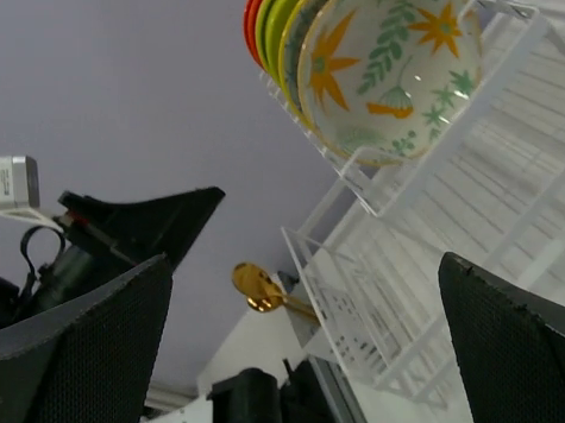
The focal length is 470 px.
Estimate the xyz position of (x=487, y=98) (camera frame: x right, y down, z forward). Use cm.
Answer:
(12.2, -6.8, 26.9)

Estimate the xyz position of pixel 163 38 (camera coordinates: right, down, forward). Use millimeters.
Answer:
(-154, -224, 607)

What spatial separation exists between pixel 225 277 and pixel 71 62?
0.407m

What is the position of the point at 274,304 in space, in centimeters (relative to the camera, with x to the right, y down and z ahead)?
(-0.9, 11.0, 55.8)

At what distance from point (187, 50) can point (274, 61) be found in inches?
11.59

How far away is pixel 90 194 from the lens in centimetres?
68.2

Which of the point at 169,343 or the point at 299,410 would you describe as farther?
the point at 169,343

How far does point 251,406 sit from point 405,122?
351mm

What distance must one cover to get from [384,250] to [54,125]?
0.469 m

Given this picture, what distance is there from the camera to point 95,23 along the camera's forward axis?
57.9cm

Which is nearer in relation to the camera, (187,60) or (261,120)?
(187,60)

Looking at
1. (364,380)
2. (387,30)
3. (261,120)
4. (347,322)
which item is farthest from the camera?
(261,120)

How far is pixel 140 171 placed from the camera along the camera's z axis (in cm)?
68.5

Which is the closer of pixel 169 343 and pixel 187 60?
pixel 187 60

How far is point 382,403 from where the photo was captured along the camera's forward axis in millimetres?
533

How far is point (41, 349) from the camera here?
79mm

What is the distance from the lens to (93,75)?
0.607 metres

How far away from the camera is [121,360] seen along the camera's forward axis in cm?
11.1

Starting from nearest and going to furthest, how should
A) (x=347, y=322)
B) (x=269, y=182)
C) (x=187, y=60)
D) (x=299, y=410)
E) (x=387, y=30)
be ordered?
(x=387, y=30), (x=347, y=322), (x=299, y=410), (x=187, y=60), (x=269, y=182)

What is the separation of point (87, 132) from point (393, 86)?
18.45 inches

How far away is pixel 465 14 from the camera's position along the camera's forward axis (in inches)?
11.03

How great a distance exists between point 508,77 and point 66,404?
275 mm

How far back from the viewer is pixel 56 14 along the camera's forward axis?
565mm
